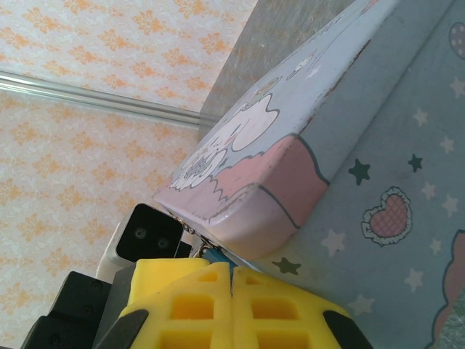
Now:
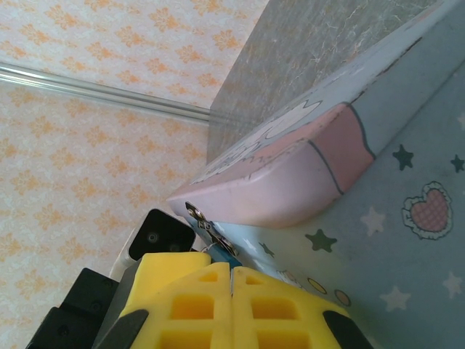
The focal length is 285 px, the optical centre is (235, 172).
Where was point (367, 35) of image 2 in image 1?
hidden
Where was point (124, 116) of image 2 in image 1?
[111, 121]
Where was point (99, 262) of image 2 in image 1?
[87, 272]
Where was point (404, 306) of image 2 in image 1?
moved
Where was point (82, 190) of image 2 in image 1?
[68, 198]
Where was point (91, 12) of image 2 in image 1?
[71, 15]
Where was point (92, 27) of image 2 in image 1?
[74, 31]
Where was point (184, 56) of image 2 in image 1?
[171, 59]
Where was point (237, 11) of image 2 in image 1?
[224, 14]
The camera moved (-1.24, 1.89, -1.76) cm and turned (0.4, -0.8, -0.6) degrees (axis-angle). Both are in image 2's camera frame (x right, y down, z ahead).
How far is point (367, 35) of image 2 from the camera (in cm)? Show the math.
In image 1: hidden, so can't triangulate
Depth by eye ≈ 23.8 cm
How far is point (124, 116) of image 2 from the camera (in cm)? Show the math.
In image 1: (111, 121)
Lens distortion: small
With the camera's turn undone = (111, 121) rotated by (-0.4, 0.8, 0.6) degrees = (116, 122)
Parallax in x = 116 − 124 = -8 px, too small to triangulate
Depth by eye ≈ 76.6 cm
